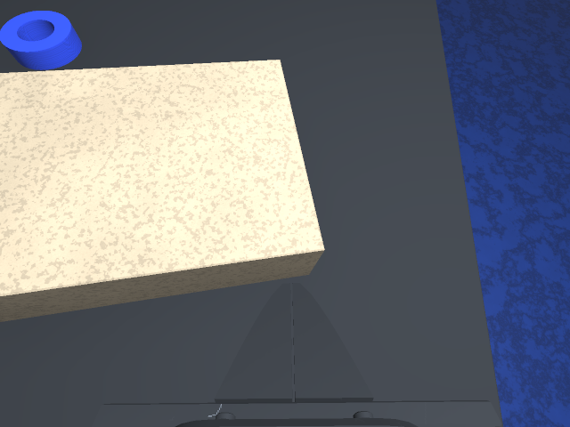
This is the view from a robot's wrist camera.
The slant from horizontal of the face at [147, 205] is 0 deg.
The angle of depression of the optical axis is 65 deg.
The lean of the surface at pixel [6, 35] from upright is 90 deg.
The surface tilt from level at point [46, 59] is 90 deg.
